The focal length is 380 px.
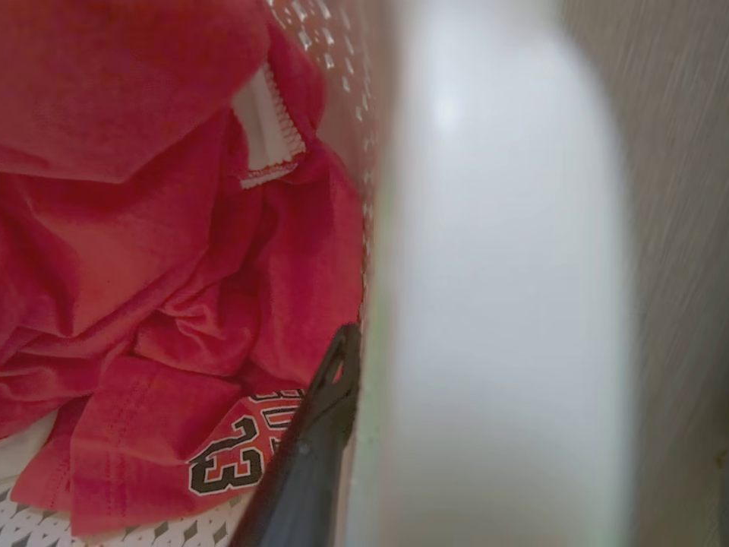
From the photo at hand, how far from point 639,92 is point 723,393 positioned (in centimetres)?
15.8

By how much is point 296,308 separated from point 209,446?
63 millimetres

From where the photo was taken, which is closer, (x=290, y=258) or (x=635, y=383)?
(x=290, y=258)

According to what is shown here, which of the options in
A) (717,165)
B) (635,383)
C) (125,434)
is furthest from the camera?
(635,383)

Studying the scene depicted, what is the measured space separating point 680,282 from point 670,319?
1.9 centimetres

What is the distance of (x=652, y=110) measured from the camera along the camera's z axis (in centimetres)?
15.6

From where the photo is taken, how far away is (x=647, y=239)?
17.1cm

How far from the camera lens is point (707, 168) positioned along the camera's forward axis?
159 mm

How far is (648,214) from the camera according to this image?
0.550ft

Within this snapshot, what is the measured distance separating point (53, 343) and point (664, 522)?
0.32 metres

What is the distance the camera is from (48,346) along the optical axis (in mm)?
132

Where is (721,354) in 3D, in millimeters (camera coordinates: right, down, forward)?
(180, 41, 180)

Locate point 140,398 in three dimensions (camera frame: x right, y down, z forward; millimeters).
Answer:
(-83, 46, 139)

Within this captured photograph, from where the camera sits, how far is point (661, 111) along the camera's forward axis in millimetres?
155

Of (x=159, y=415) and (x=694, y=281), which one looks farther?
(x=694, y=281)

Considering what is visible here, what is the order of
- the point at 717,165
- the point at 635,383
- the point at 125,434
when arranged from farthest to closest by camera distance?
the point at 635,383
the point at 717,165
the point at 125,434

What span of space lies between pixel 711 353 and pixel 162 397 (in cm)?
25.4

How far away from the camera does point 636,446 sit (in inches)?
7.84

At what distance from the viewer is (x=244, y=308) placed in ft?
0.47

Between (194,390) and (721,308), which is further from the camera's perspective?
(721,308)

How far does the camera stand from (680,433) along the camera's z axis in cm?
19.5

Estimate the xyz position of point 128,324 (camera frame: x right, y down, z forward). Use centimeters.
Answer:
(-8.4, 1.8, 13.4)
